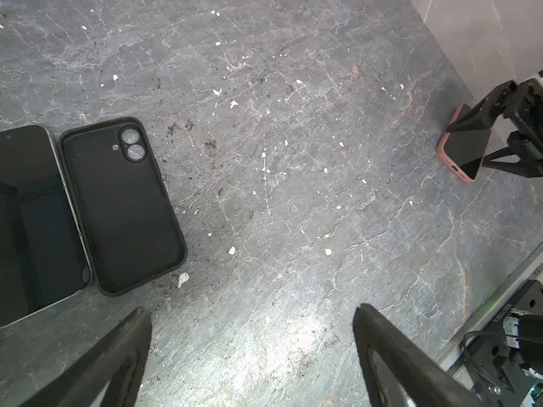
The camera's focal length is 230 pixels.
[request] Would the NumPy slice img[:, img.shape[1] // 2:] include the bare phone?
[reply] No.
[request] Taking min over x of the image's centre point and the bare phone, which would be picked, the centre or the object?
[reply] The object.
